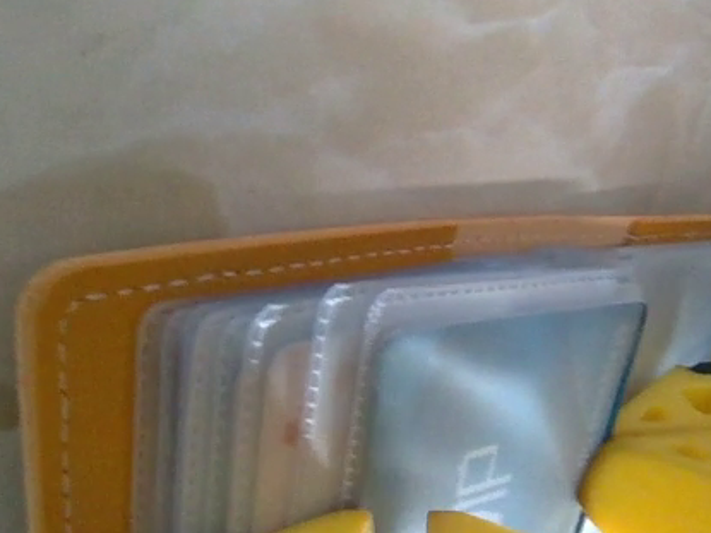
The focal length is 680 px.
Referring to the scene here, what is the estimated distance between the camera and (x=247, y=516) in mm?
79

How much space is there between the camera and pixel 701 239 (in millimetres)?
132

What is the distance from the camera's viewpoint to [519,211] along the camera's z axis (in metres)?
0.109

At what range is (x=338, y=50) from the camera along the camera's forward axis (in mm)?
79

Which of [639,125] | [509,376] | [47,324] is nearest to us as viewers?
[47,324]

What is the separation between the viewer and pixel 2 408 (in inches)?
2.72

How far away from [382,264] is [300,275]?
13 mm

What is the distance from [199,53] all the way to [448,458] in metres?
0.062

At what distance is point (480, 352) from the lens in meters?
0.091

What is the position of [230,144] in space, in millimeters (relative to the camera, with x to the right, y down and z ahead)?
(-14, -13, 75)

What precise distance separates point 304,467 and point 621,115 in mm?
82

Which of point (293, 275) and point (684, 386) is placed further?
point (684, 386)

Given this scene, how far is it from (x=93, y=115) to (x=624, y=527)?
104 mm

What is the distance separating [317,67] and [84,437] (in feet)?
0.154

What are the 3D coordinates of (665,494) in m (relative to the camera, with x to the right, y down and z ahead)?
(0.052, 0.038, 0.108)

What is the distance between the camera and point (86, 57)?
0.063 meters

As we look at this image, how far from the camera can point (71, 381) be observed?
66 mm

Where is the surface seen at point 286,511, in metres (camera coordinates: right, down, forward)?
(-0.008, 0.030, 0.082)

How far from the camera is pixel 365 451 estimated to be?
0.281 feet

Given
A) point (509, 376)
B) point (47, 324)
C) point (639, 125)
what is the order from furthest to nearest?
point (639, 125) → point (509, 376) → point (47, 324)

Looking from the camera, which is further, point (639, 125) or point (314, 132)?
point (639, 125)

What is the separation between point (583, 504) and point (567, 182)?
0.191 ft

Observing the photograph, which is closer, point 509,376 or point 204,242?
point 204,242
